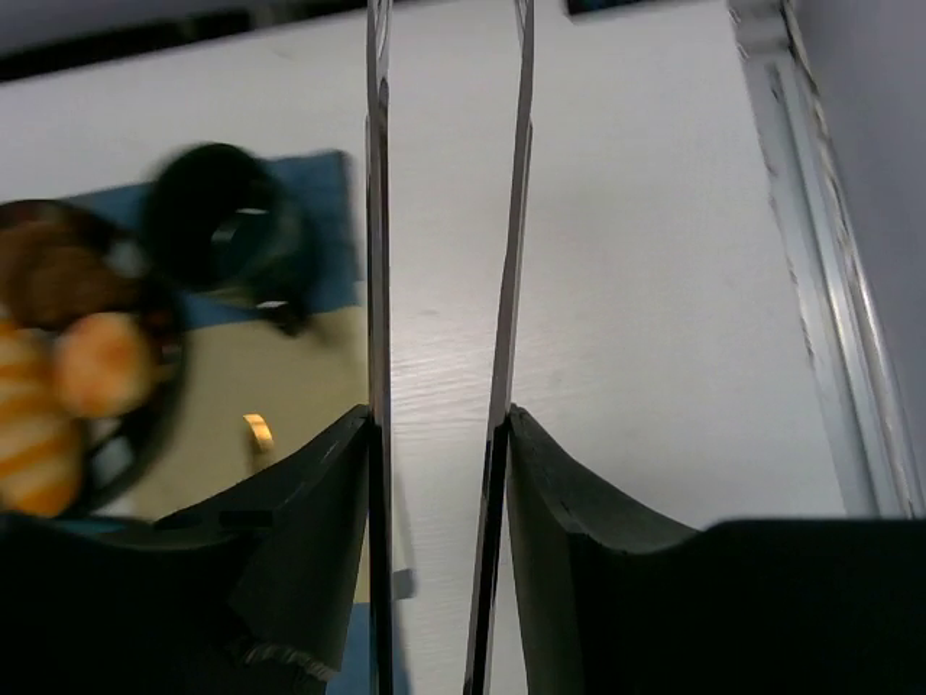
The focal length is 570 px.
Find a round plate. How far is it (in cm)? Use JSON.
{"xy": [123, 445], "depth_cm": 37.7}
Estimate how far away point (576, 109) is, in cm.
39.5
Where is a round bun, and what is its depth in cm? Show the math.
Pixel: (104, 365)
Opposite edges: (103, 313), (103, 416)
Span in pixels = 416 - 313 = 103 px
Real span ≈ 6.6 cm
Depth = focal length * real span / span in pixels = 570 * 6.6 / 103 = 36.5 cm
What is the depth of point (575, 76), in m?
0.398
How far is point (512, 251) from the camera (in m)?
0.388
